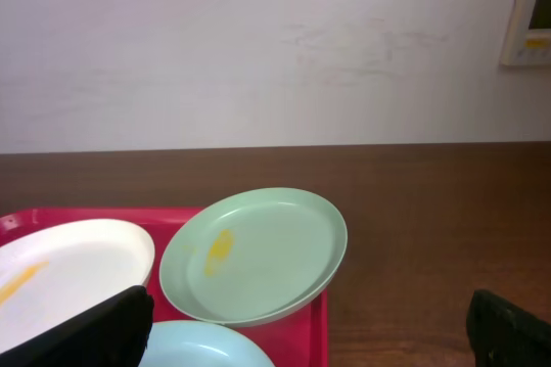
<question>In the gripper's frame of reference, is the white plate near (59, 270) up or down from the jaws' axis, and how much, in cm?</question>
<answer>15.6 cm down</answer>
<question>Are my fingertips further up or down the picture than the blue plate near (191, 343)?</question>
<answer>Up</answer>
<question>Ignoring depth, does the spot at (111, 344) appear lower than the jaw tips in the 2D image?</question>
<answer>Yes</answer>
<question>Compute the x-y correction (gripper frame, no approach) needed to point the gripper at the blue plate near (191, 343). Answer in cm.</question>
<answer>9.2 cm to the left, then 15.1 cm down</answer>
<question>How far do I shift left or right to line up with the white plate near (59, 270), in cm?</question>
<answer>26.1 cm to the left</answer>
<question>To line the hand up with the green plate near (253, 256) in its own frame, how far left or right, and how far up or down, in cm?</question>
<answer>5.9 cm to the left, then 14.4 cm down</answer>
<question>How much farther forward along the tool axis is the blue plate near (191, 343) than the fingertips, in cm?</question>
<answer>11.0 cm</answer>
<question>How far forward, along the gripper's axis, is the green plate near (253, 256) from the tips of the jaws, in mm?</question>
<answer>213 mm</answer>
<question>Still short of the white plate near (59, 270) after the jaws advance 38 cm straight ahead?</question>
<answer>No</answer>
